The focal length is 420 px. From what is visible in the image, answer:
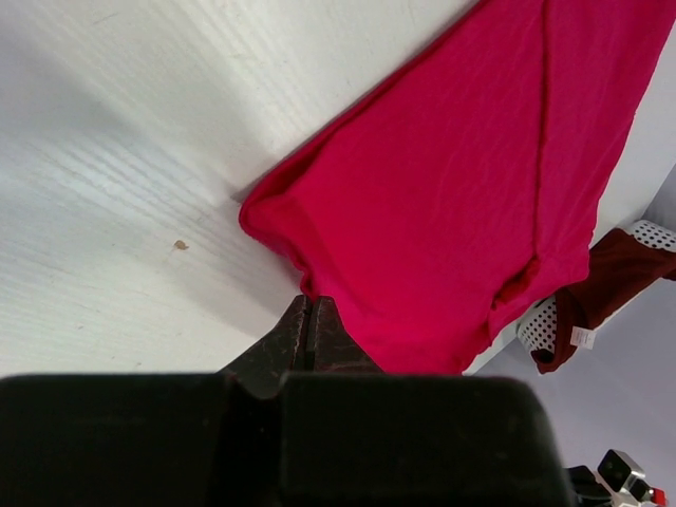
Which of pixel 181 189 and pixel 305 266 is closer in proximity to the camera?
pixel 181 189

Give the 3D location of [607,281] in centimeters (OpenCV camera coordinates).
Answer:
(45.6, 3.9, 67.4)

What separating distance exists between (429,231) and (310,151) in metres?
0.143

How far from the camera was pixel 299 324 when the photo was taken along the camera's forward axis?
0.112 metres

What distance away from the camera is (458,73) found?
0.193 meters

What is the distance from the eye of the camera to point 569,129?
0.303m

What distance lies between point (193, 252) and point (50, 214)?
0.191ft

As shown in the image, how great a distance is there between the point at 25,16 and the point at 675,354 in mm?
1075

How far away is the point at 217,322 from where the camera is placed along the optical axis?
22.7 centimetres

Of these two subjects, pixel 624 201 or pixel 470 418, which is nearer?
pixel 470 418

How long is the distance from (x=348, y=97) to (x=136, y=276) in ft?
0.375

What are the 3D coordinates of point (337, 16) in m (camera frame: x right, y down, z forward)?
(0.003, -0.083, 0.142)

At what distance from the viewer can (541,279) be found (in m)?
0.554

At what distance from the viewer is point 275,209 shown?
0.598 feet

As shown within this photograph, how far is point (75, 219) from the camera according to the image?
0.456 feet

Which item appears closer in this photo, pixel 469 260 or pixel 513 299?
pixel 469 260

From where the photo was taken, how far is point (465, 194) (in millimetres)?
285
